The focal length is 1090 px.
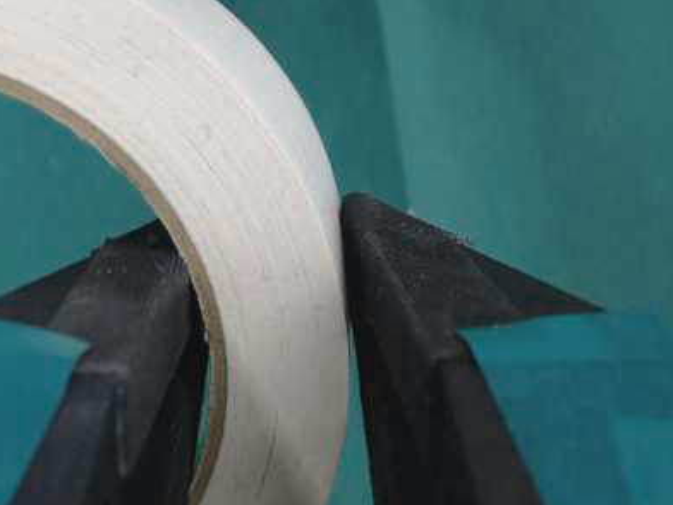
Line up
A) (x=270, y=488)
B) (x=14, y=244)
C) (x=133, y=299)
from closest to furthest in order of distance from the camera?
(x=133, y=299) < (x=270, y=488) < (x=14, y=244)

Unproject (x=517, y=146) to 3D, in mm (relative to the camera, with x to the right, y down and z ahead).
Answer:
(54, -31, 329)

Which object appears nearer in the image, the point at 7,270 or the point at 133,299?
the point at 133,299

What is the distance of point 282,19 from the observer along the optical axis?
1.057 ft

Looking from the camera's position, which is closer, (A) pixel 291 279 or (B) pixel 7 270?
(A) pixel 291 279

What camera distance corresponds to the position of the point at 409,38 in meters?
0.33

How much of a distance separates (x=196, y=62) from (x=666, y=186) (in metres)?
0.24

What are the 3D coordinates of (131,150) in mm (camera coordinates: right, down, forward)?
(-22, -11, 118)

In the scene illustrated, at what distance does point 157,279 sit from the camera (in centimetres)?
11.3

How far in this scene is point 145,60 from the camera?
0.377 ft

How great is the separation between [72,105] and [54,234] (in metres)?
0.21

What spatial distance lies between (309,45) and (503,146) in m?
0.07

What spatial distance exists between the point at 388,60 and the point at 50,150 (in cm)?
10.5

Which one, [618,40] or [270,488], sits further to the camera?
[618,40]

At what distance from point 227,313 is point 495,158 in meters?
0.21

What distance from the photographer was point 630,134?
1.086 ft

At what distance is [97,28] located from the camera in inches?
4.45

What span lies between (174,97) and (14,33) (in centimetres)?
1.8

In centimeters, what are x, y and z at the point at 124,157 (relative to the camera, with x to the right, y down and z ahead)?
(-2.3, -1.0, 11.8)

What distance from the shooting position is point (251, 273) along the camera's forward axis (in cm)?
12.4

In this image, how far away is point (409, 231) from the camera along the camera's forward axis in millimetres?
130

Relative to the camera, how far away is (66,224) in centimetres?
32.3

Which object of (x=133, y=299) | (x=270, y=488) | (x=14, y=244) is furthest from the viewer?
(x=14, y=244)
